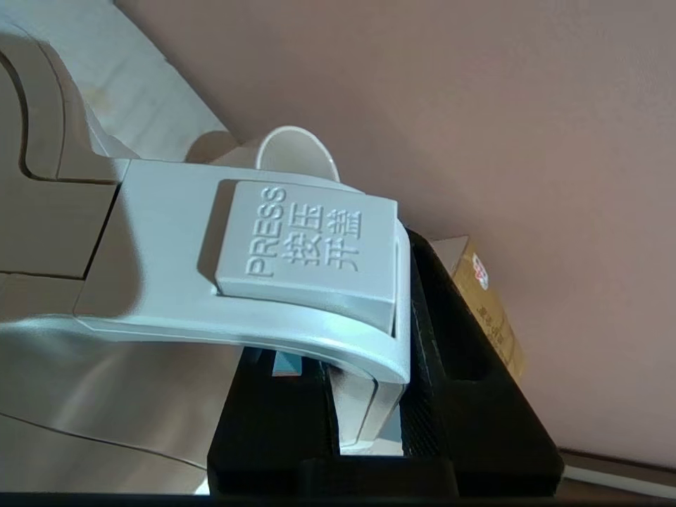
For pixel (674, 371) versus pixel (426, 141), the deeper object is pixel (674, 371).
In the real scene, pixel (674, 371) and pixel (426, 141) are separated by 33.8 cm, point to point.
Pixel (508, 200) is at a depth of 34.1 cm.
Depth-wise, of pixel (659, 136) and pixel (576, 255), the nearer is pixel (659, 136).
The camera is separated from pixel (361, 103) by 31.7 cm.
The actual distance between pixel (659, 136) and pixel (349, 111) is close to 19.1 cm.
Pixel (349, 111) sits 32.6 cm from the camera.
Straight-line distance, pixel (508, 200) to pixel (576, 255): 7.7 cm.
